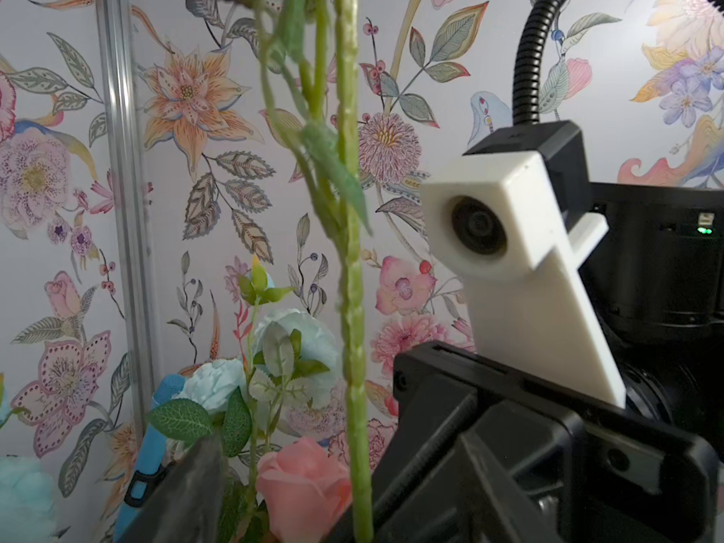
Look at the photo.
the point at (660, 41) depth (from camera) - 0.499 metres.
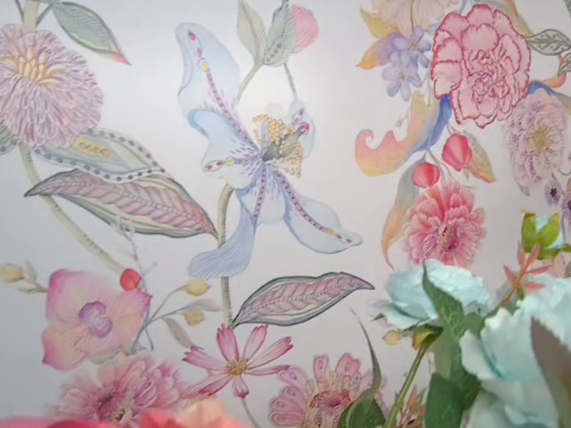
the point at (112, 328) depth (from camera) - 0.555 metres.
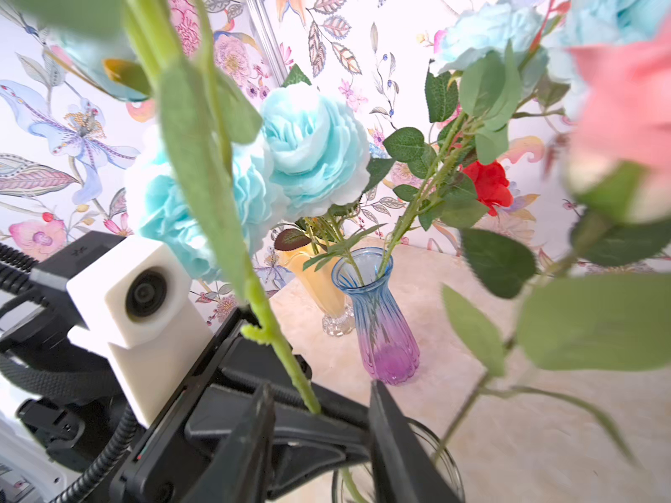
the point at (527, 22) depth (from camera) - 0.182 metres.
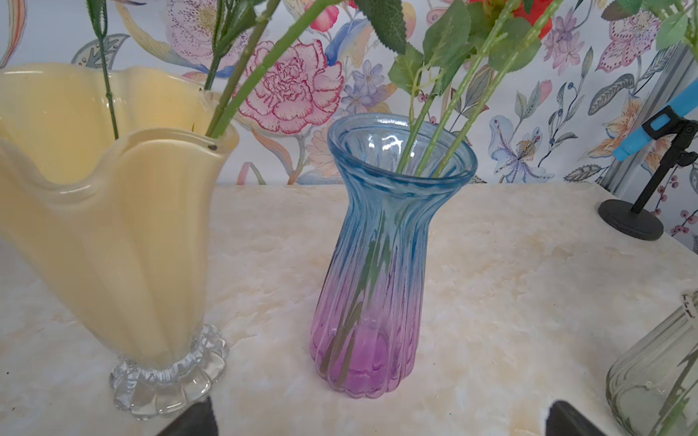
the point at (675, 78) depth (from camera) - 0.630 metres.
